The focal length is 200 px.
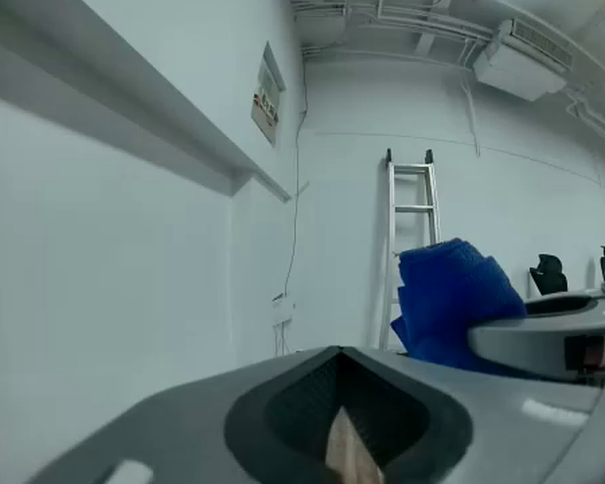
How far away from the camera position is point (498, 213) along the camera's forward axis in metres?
1.391

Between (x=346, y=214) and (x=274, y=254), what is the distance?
0.707m

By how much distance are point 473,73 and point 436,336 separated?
9.568 feet

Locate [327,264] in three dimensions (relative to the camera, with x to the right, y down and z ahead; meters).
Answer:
(0.214, 0.195, 1.754)

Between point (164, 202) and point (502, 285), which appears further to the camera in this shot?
point (164, 202)

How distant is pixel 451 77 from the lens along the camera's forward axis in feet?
4.820

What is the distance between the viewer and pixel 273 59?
3.528ft

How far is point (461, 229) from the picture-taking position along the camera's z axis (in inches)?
58.35

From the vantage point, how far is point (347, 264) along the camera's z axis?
1.723m

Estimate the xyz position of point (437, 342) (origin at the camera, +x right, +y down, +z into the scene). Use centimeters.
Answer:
(9.7, 7.5, 11.9)

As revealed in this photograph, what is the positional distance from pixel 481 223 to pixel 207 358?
2314 millimetres

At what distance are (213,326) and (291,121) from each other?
5.103 feet

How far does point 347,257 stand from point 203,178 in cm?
125.9

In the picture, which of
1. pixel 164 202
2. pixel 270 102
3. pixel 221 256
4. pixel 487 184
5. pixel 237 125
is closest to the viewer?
pixel 164 202

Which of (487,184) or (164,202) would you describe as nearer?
(164,202)

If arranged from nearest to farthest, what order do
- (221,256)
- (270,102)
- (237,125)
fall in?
(237,125) < (221,256) < (270,102)

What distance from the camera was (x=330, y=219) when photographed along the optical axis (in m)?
1.750

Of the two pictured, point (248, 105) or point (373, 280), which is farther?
point (373, 280)

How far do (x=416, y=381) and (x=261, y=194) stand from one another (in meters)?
1.276

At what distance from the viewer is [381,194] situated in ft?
5.450

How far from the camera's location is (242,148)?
892 mm

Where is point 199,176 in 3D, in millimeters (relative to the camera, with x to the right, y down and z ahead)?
(-465, -287, 866)

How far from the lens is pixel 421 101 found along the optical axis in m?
1.556
